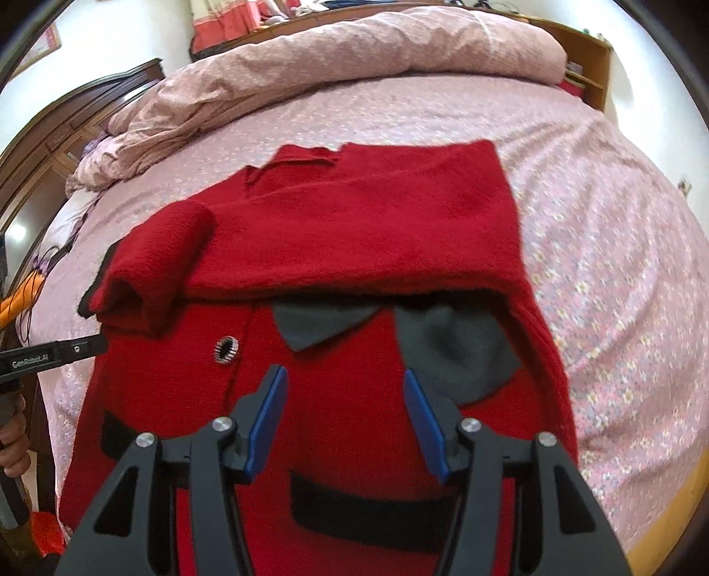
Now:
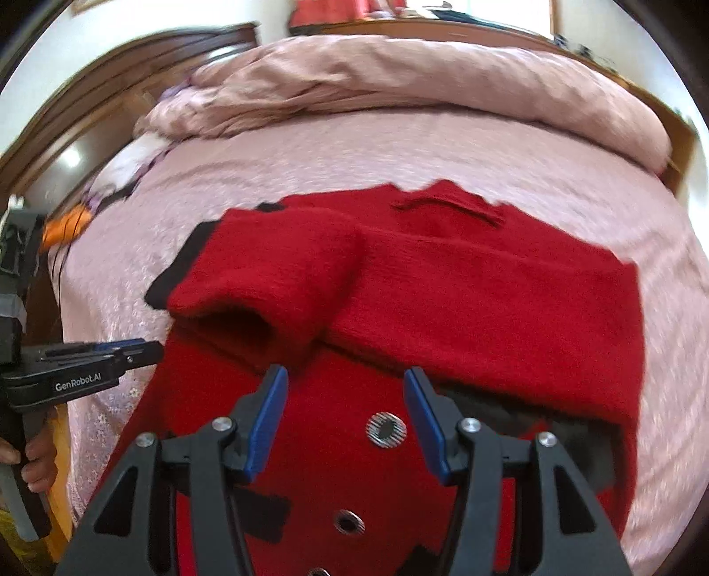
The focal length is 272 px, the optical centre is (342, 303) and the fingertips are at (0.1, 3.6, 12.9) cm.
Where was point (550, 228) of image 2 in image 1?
[390, 147]
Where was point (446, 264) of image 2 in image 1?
[277, 207]
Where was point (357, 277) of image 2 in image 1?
[205, 242]
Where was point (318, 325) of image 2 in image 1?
[174, 285]
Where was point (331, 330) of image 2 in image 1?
[186, 286]
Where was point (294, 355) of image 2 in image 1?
[160, 313]
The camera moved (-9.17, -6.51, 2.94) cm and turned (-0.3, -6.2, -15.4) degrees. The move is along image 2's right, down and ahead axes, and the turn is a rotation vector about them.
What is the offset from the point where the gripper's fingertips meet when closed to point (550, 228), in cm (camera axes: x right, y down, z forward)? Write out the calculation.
Match in image 1: (390, 147)
Lens distortion: too large to triangulate
Depth ≈ 20.6 cm
Right of the camera ≈ 20.7 cm
Down from the camera ≈ -7.5 cm
Offset = (right, down, depth) - fingertips = (20.7, -7.5, 20.6) - (0.1, 3.6, 12.9) = (20.6, -11.1, 7.7) cm
Is that point where the fingertips would close? no
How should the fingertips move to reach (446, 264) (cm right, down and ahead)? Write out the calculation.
Match in image 1: (277, 207)
Lens distortion: too large to triangulate
Depth ≈ 19.5 cm
Right of the camera ≈ 7.9 cm
Down from the camera ≈ -3.0 cm
Offset = (right, down, depth) - fingertips = (7.9, -3.0, 19.5) - (0.1, 3.6, 12.9) = (7.8, -6.6, 6.6) cm
Is that point where the fingertips would close? no
